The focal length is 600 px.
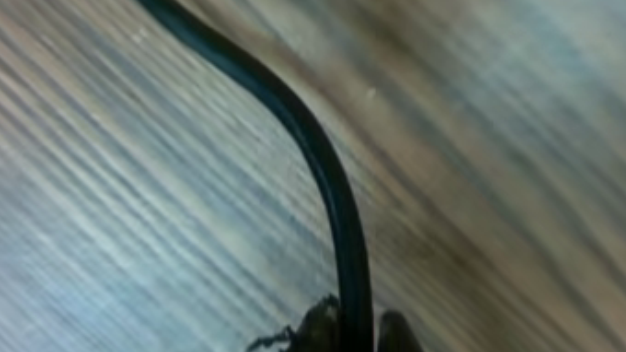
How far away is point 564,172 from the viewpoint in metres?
0.117

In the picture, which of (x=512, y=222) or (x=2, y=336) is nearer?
(x=512, y=222)

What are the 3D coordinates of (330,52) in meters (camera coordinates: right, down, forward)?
(0.004, -0.025, 0.119)

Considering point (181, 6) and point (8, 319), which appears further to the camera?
point (8, 319)

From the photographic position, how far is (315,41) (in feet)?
0.391

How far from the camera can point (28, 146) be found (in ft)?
0.437

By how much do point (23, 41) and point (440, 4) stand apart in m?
0.087

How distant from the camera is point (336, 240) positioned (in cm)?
11.5

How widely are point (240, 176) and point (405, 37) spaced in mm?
45

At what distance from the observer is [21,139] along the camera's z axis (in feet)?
0.436

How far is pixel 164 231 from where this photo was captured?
0.435ft

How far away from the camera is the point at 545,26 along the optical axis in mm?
112

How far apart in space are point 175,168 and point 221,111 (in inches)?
0.62

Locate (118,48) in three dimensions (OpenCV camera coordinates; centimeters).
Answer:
(-4.0, -2.6, 12.5)

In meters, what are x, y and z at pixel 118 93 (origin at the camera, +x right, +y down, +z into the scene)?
(-0.040, -0.017, 0.127)

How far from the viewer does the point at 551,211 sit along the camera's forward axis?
0.391 feet

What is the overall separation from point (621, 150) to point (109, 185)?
106mm

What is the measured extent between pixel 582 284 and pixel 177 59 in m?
0.096

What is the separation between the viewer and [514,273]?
123 mm
